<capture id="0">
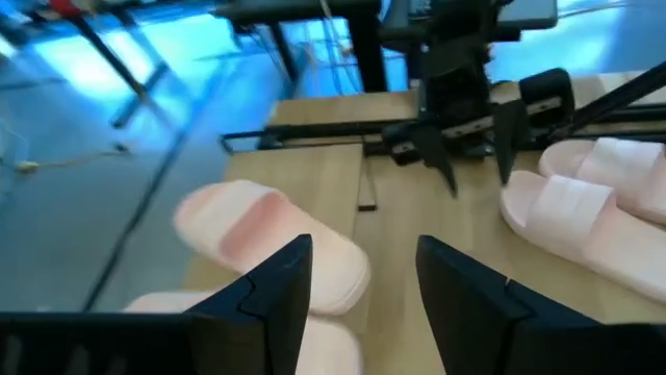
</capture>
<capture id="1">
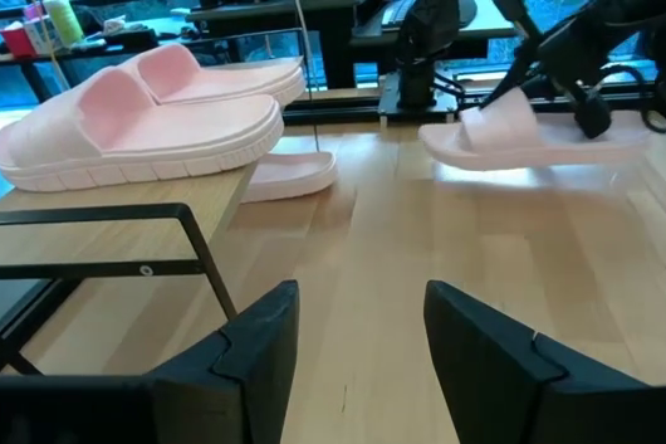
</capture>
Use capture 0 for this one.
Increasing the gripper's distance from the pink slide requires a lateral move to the left.
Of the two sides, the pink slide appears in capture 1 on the right.
